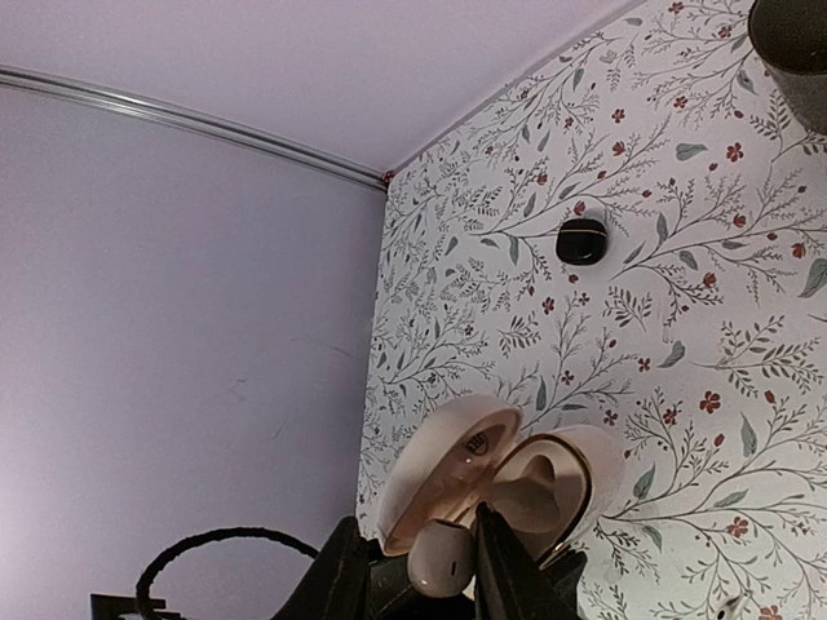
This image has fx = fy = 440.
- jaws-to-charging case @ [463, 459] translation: 0.9 centimetres right, 2.0 centimetres up, 0.5 centimetres forward
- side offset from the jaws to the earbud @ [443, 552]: 0.5 centimetres right
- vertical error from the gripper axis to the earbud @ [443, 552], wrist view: 0.2 centimetres down
